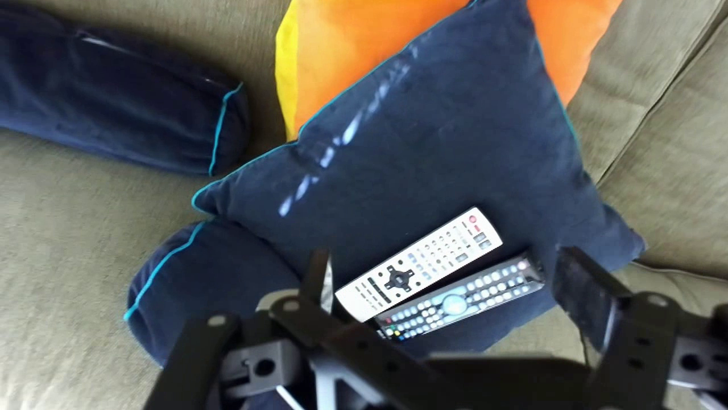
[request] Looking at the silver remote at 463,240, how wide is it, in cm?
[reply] 4.9cm
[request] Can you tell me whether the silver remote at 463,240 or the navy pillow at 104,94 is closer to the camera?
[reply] The silver remote
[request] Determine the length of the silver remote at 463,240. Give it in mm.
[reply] 187mm
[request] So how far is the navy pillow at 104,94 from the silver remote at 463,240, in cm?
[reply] 49.7cm
